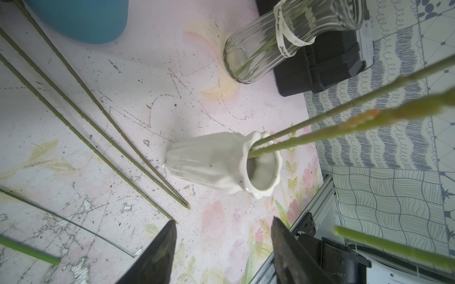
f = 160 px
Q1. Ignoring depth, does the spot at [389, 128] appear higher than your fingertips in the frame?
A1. Yes.

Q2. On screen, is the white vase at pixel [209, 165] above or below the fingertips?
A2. In the photo, the white vase at pixel [209, 165] is above the fingertips.

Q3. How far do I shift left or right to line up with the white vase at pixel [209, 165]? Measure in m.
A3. Should be 0.014 m left.

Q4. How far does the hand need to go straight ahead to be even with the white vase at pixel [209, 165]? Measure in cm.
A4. Something like 5.9 cm.

